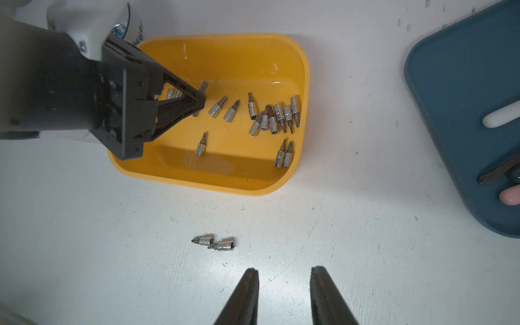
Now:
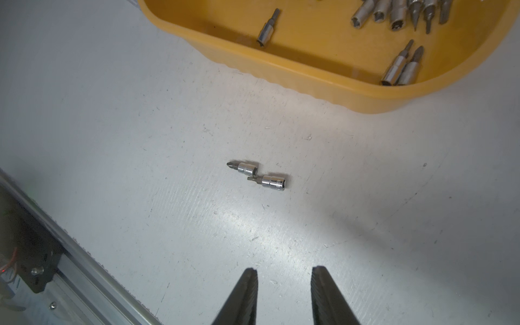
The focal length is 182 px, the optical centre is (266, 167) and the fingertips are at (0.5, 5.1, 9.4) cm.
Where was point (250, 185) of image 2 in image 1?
[211, 251]
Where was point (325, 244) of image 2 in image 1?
[269, 279]
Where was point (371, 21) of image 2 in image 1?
[261, 131]
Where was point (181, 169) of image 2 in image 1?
[159, 253]
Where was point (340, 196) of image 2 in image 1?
[271, 242]
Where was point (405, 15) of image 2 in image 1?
[277, 127]
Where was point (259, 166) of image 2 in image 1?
[214, 236]
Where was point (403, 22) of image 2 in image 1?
[277, 131]
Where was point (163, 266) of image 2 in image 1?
out of view
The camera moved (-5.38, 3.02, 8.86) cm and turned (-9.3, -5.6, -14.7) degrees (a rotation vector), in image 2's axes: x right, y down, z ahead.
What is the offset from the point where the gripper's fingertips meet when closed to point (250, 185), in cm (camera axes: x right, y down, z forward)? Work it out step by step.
Same point in image 1: (211, 251)
Lens distortion: small
Corrected for the turn = (211, 251) rotated by (9.3, 5.6, 14.7) degrees = (218, 203)
Parallax in x = 218 - 250 = -32 px
Pixels from centre = 218 - 266 = -48 px
Depth = (focal length * move right - pixels from centre * move ahead) / parallax = (182 * (-5.38) - (-48) * 8.86) / (-32) = (-979.16 - (-425.28)) / (-32) = -553.88 / (-32) = 17.3 cm
Right of the camera = (x - centre x) * depth / focal length = (250 - 266) * 17.3 / 182 = -1.5 cm
Down from the camera = (y - centre y) * depth / focal length = (185 - 167) * 17.3 / 182 = 1.7 cm
From the fingertips = (right, down, depth) - fingertips = (-1.5, 1.7, 17.3) - (0.5, 5.1, 9.4) = (-2.0, -3.4, 7.9) cm
Would the fingertips close on that exact spot? no
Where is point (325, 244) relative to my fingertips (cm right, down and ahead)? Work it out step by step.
Same point in image 1: (269, 279)
Lens distortion: small
Corrected for the turn = (269, 279) rotated by (9.3, 5.6, 14.7) degrees = (263, 241)
Parallax in x = 263 - 325 = -62 px
Pixels from centre = 263 - 266 = -3 px
Depth = (focal length * move right - pixels from centre * move ahead) / parallax = (182 * (-5.38) - (-3) * 8.86) / (-62) = (-979.16 - (-26.58)) / (-62) = -952.58 / (-62) = 15.4 cm
Right of the camera ≈ 4.9 cm
Down from the camera ≈ 6.1 cm
From the fingertips = (right, down, depth) - fingertips = (4.9, 6.1, 15.4) - (0.5, 5.1, 9.4) = (4.4, 1.0, 6.0) cm
Would the fingertips close on that exact spot? no
